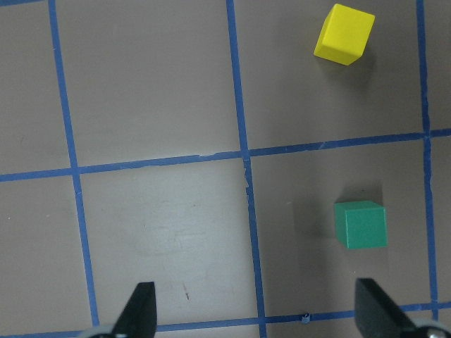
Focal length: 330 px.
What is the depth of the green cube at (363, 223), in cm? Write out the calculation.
Actual span ≈ 6.5 cm
Edges: (334, 225), (386, 222)
Apparent span = sqrt((386 - 334)^2 + (225 - 222)^2) = 52 px
Depth = focal length * actual span / apparent span = 330 * 6.5 / 52 = 41.2 cm
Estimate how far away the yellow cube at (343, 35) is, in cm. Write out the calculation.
Actual span ≈ 5.5 cm
Edges: (322, 28), (367, 43)
Apparent span = sqrt((367 - 322)^2 + (43 - 28)^2) = 47 px
Depth = focal length * actual span / apparent span = 330 * 5.5 / 47 = 38.6 cm
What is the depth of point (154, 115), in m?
0.450
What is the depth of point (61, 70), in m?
0.450
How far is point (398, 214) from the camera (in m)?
0.447
